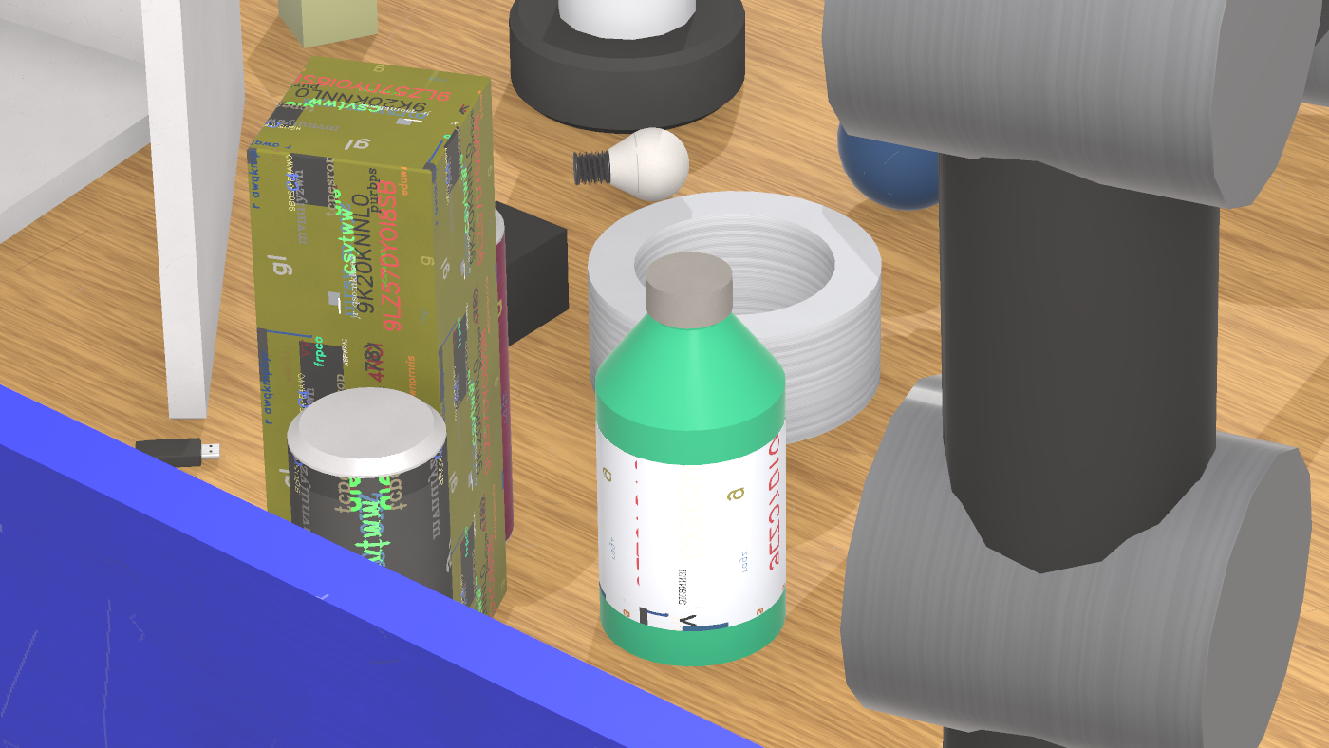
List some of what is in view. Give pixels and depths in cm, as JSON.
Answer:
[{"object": "plug", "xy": [179, 451], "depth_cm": 211.4}, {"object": "bottle", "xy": [691, 476], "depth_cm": 195.8}]

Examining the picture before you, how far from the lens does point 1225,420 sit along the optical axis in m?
2.13

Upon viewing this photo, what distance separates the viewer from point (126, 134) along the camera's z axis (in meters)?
2.31

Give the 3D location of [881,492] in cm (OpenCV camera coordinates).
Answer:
(6.6, 3.6, 173.2)

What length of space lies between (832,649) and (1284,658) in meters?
0.26

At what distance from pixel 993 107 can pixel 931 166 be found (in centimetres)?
63.2

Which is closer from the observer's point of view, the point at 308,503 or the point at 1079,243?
the point at 1079,243

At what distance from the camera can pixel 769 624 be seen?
2007 mm

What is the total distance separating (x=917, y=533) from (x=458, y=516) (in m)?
0.28

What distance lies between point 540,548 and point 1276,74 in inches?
19.98

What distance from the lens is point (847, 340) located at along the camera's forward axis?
2.12m

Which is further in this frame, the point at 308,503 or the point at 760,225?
the point at 760,225

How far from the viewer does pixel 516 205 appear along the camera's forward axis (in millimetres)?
2280

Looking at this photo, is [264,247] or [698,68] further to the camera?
[698,68]

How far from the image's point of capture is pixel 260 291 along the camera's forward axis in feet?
6.29

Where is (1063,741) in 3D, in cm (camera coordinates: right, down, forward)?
(12.2, 11.3, 174.1)

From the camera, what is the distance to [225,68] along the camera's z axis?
2252 mm

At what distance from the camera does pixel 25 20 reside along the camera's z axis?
2.39 m
